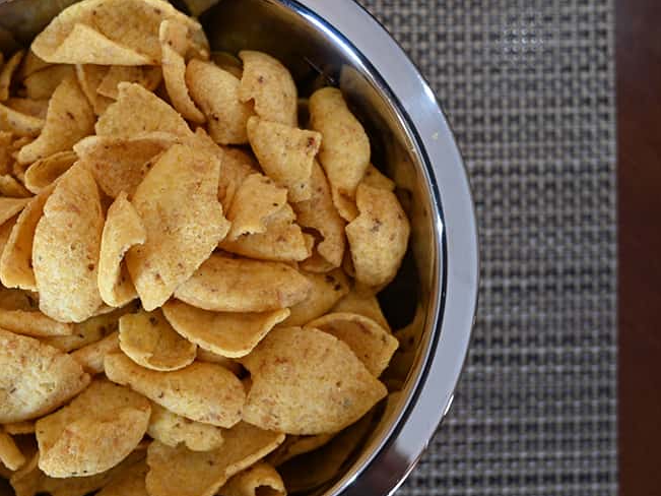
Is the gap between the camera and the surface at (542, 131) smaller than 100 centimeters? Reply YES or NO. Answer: YES
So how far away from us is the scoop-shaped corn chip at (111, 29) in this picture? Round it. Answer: 51 centimeters
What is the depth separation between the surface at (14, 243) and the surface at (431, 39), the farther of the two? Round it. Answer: 11 centimeters
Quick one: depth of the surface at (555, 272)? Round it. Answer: 60 centimeters
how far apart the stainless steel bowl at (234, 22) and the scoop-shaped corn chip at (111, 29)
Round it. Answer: 5 centimeters
